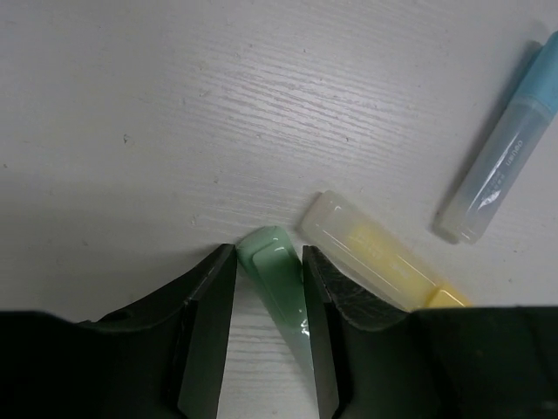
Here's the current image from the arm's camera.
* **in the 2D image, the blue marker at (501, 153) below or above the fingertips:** above
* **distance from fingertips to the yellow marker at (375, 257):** 5.2 cm
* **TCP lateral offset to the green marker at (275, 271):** right by 0.3 cm
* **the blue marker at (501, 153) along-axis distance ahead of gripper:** 4.9 cm
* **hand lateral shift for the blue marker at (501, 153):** right by 11.7 cm
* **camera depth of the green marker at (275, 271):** 14.9 cm
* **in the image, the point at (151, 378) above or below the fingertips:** below
